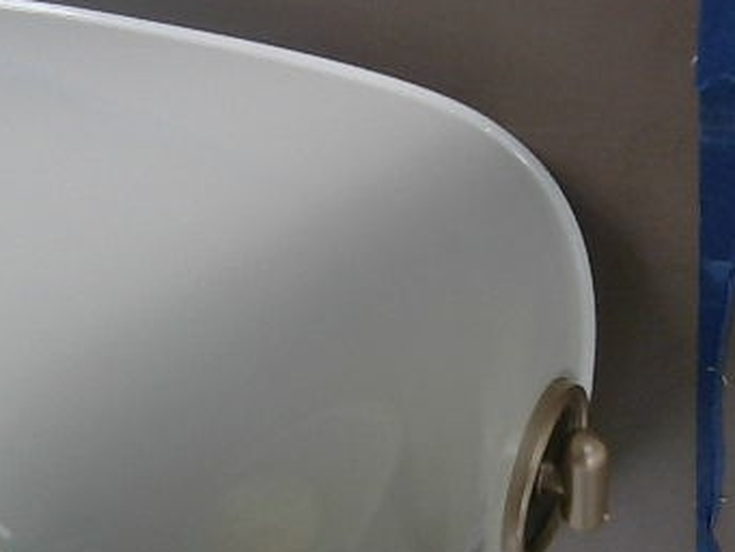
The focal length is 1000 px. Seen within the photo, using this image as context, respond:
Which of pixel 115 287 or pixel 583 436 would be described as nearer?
pixel 115 287

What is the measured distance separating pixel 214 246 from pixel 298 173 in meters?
0.03

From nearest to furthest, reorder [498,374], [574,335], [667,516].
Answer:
[498,374] → [574,335] → [667,516]

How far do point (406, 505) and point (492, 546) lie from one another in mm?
37

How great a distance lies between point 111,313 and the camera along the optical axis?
0.449ft

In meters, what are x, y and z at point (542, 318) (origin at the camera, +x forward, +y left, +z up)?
(0.195, -0.035, -0.008)

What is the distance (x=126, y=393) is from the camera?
130 mm

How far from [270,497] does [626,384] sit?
0.413 feet

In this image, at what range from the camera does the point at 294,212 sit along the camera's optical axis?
165 mm

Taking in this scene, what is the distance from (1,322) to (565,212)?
12.0 cm

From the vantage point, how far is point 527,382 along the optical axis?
18.9 cm

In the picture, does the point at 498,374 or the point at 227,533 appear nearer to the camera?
the point at 227,533

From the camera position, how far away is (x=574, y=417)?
0.669ft

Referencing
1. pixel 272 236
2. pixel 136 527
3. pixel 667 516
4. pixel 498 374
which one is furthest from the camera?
pixel 667 516

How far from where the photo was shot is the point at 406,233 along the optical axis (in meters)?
0.17

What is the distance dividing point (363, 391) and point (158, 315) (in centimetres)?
3.4

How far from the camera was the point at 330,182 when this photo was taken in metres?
0.17

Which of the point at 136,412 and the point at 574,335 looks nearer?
the point at 136,412

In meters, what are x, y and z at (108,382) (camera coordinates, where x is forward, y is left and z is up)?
(0.130, 0.033, -0.014)

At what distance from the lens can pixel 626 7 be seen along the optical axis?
205 millimetres

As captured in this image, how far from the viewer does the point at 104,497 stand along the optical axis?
12.4cm

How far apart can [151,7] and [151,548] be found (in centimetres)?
18.3

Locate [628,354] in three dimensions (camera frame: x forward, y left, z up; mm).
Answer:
(235, -63, -19)
